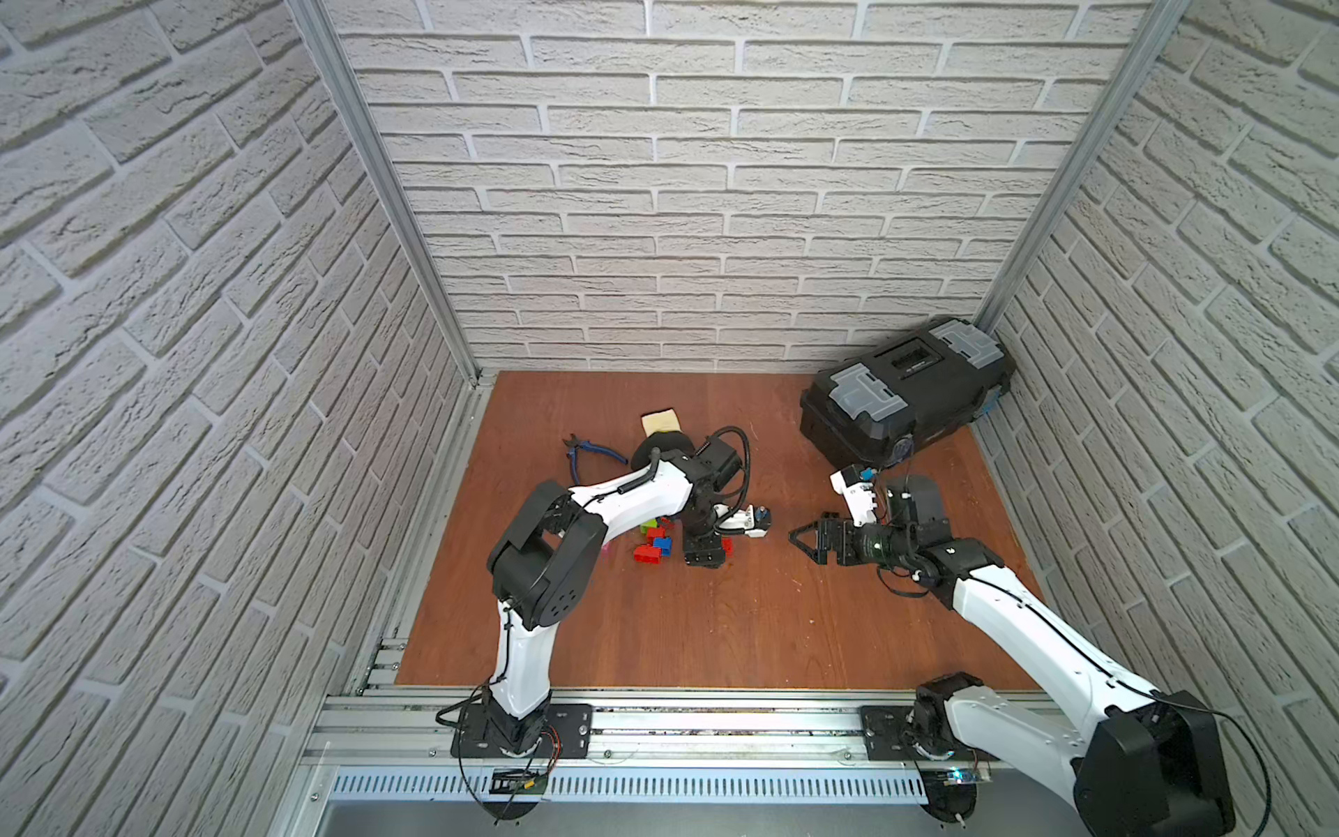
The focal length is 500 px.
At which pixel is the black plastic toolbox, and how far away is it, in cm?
(866, 411), 92.5 cm
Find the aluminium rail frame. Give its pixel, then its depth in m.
(640, 752), 0.744 m
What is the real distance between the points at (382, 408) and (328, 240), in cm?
28.9
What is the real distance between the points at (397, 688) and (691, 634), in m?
0.471
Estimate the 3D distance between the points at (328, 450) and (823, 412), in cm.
84.8
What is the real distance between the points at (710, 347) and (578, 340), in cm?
31.6
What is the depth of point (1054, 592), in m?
0.937
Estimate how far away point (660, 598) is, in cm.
88.7
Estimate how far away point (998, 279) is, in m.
1.067
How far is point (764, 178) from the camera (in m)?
0.906
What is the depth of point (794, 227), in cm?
98.5
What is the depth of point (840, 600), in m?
0.889
